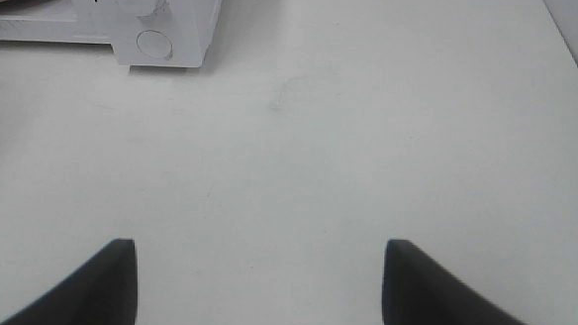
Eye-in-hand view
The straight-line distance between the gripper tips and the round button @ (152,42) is 16.7 inches.
